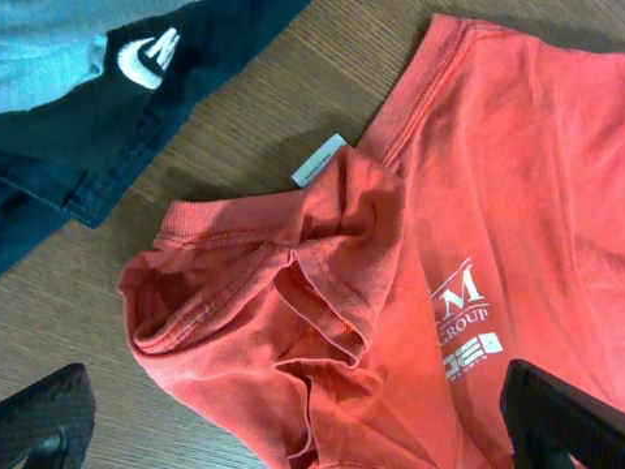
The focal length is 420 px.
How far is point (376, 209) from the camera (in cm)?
20.8
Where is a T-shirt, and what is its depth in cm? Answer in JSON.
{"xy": [541, 143], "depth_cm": 24.5}
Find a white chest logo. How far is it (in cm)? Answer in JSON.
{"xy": [138, 73], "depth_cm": 14.7}
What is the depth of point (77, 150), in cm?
14.8
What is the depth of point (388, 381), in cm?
23.5
